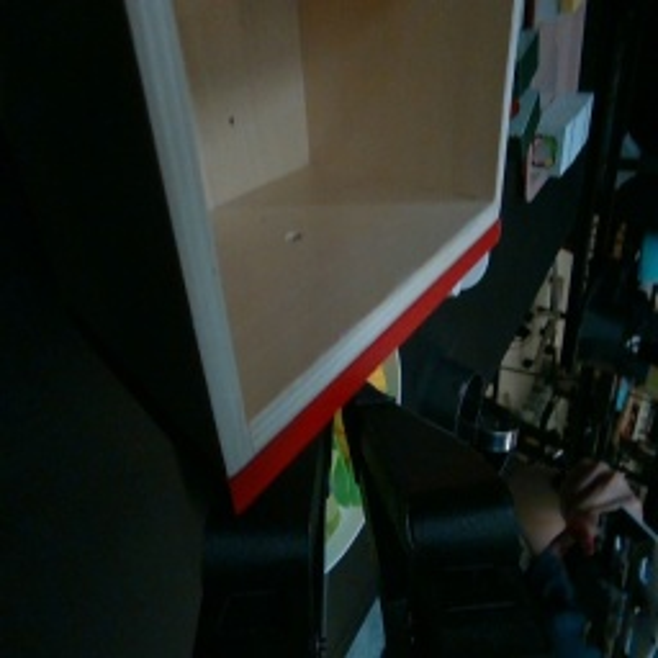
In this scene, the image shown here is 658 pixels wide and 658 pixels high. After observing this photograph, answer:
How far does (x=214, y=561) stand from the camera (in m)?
0.069

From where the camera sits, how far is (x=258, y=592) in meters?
0.069

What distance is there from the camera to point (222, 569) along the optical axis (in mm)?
69

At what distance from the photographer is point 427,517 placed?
71 millimetres

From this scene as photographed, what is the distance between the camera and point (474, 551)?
71 mm

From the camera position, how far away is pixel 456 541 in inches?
2.78

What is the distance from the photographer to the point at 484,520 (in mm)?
71

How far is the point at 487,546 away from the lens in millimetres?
71
